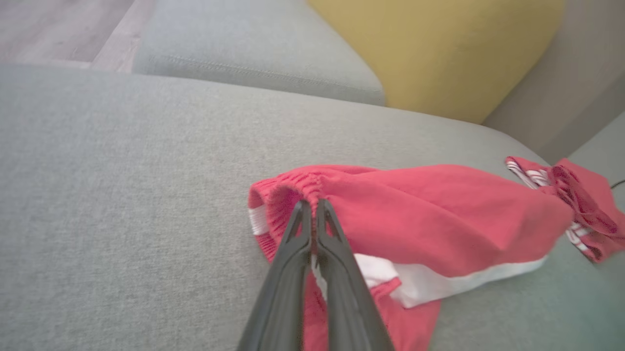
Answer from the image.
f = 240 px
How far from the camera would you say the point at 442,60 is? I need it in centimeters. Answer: I'd estimate 53.2 centimeters.
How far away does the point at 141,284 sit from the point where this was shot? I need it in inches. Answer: Its depth is about 5.0 inches.
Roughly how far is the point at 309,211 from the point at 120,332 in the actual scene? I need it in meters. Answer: Roughly 0.115 meters in a straight line.
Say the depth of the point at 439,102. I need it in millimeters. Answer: Looks like 592 millimeters.
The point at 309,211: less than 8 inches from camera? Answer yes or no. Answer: Yes.
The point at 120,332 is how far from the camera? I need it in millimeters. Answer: Depth: 113 millimeters.
